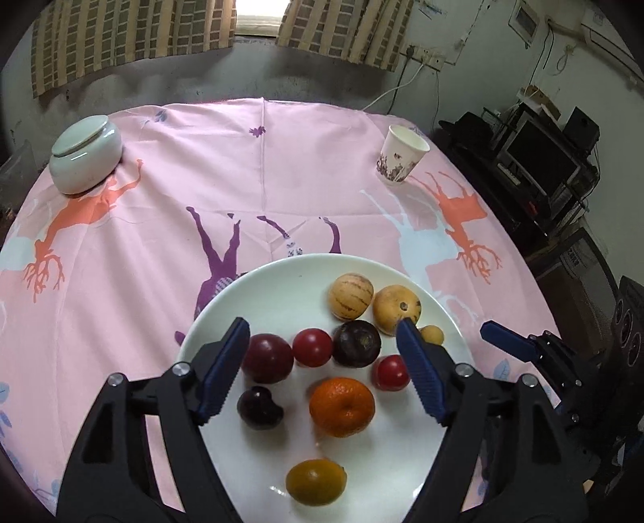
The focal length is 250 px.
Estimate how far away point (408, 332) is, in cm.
10.5
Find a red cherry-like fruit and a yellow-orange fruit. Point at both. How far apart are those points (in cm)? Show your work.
Red cherry-like fruit: pixel (390, 375), depth ≈ 17.1 cm
Yellow-orange fruit: pixel (352, 291), depth ≈ 19.4 cm
Gap in the image plane ≈ 7.0 cm
Depth gap = 19.4 − 17.1 = 2.3 cm
Total distance = √(gap in the image plane² + depth gap²) = √(7.0² + 2.3²) = 7.4 cm
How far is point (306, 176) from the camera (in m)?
0.34
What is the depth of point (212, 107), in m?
0.40
